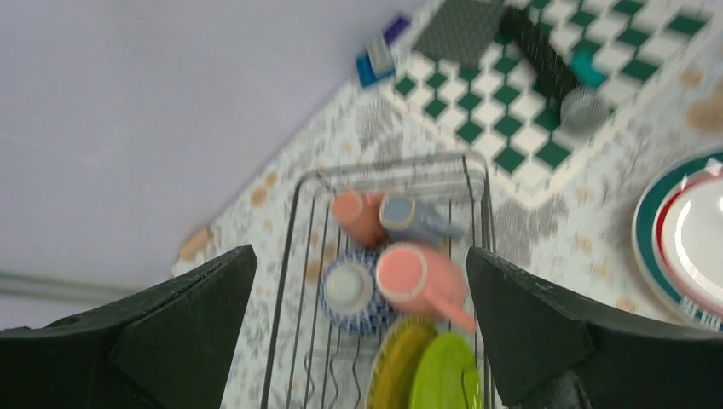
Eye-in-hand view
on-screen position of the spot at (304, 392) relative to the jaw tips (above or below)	below
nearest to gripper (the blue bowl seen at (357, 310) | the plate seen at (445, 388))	the plate
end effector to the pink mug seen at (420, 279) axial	10 cm
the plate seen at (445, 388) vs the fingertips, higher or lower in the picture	lower
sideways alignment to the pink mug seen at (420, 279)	right 6 cm
